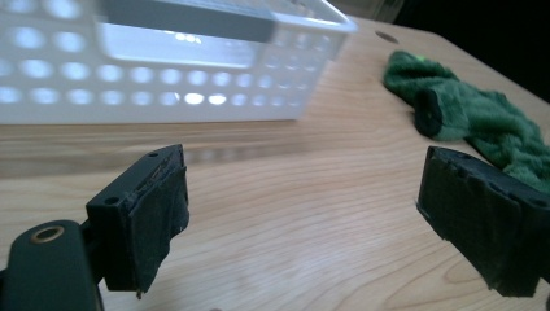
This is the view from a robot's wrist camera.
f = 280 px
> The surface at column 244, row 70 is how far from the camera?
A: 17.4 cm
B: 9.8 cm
A: 17.4 cm
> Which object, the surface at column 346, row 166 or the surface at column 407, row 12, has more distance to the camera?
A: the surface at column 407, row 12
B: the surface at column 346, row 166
A: the surface at column 407, row 12
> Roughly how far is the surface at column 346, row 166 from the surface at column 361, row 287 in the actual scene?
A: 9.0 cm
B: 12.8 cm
A: 9.0 cm
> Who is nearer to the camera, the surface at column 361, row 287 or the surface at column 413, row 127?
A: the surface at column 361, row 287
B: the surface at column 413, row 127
A: the surface at column 361, row 287
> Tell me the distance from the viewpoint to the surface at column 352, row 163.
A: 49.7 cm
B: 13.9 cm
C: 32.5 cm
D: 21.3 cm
D: 21.3 cm
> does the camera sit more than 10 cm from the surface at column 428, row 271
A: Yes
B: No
A: Yes
